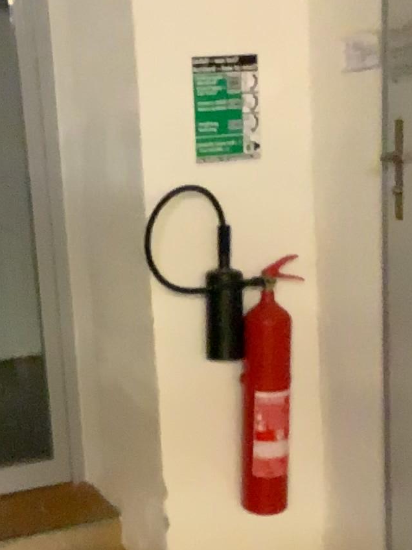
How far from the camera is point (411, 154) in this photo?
8.04 ft

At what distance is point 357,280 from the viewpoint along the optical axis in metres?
2.84

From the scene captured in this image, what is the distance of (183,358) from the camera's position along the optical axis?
9.63ft

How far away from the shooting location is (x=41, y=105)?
11.2ft

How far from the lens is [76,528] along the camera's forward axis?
339cm

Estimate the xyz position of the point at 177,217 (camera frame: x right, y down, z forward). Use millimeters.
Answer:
(-77, -157, 2876)

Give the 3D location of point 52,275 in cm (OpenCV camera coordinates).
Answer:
(-52, 0, 353)

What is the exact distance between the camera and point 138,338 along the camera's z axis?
3086mm

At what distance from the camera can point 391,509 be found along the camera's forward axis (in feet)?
8.92

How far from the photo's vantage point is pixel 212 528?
3.06 m

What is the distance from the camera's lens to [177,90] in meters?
2.86
